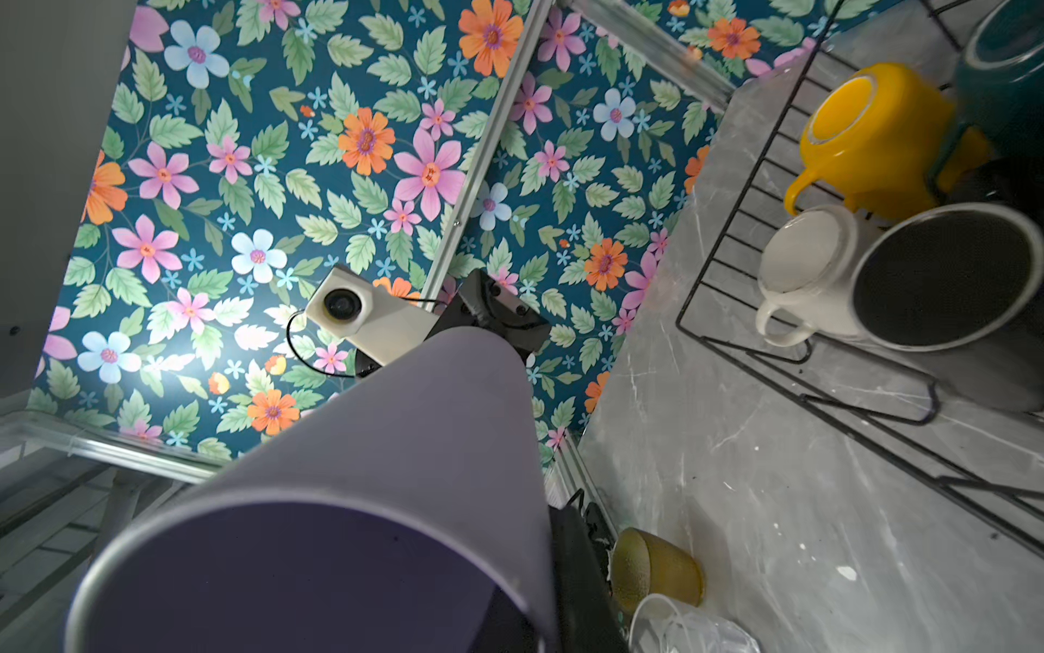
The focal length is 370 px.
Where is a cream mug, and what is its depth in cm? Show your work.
Location: (813, 252)
Edges: (802, 341), (829, 205)
Size in pixels = sqrt((829 - 802)**2 + (341 - 205)**2) = 139 px
True size ~ 11.5 cm
Distance = focal length * true size / size in pixels = 370 * 11.5 / 139 = 30.6 cm
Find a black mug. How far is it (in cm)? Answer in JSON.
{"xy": [948, 297], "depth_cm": 18.7}
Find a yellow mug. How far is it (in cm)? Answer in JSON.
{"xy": [875, 130], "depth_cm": 26.2}
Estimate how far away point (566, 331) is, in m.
0.804
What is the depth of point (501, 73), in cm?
67.7
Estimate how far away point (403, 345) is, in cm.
25.9
